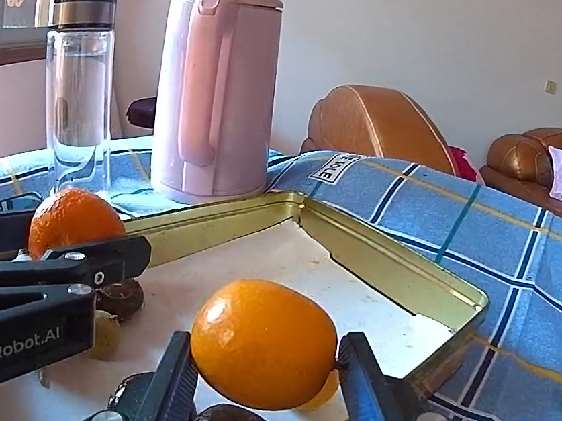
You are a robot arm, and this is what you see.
In reality, the mandarin @ (262, 344) is 4 centimeters wide.
The mandarin @ (262, 344) lies at roughly 10 centimeters from the camera.
A string stretched from the mandarin @ (262, 344) to the shallow gold-rimmed tray @ (419, 314) would measure 21 centimeters.
In the comparison between the shallow gold-rimmed tray and the pink kettle, the closer to the camera is the shallow gold-rimmed tray.
